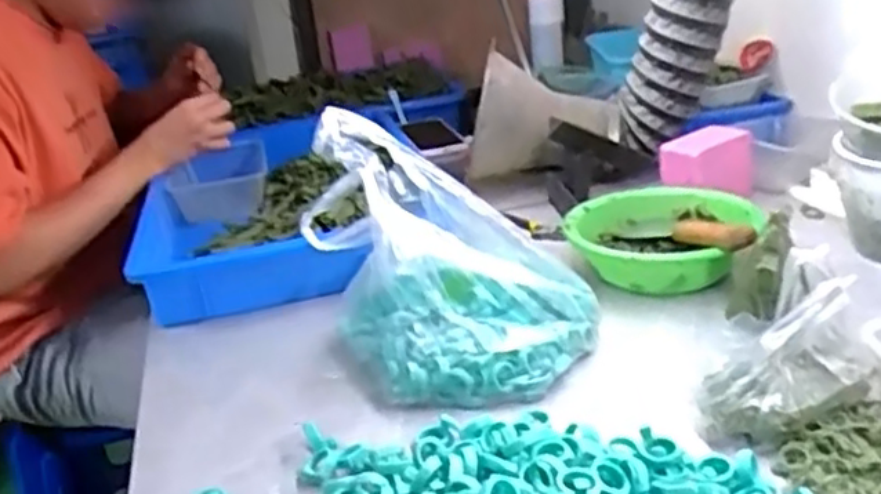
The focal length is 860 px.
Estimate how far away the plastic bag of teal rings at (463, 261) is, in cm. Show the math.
Endpoints: (316, 126), (595, 348)
Physical size ≈ 31.5 cm
Size in pixels = sqrt((595 - 316)^2 + (348 - 126)^2) = 357 px
Depth = focal length * physical size / size in pixels = 860 * 31.5 / 357 = 75.9 cm
